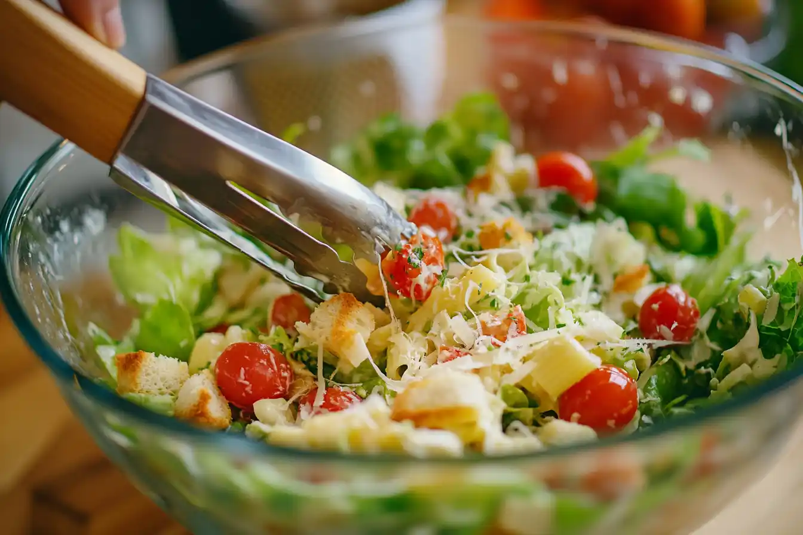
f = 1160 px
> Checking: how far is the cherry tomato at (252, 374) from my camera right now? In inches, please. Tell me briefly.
It's about 15.1 inches away.
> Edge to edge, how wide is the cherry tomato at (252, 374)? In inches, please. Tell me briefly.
1.0 inches or so.
